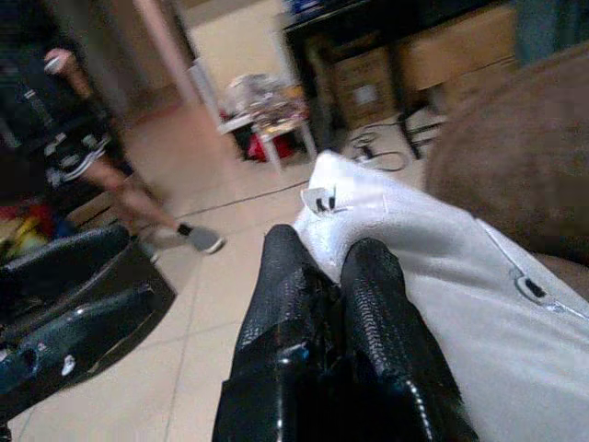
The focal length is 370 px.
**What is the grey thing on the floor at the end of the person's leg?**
It is a shoe on the person's foot.

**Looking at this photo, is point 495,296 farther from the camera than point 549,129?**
No

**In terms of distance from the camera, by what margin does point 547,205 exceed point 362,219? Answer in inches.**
20.0 in

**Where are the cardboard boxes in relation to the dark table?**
The cardboard boxes are under the dark table in the background.

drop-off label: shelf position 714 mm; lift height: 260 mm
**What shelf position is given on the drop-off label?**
714 mm

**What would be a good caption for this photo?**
A black gripper holds a piece of clothing above a tiled floor in a cluttered room.

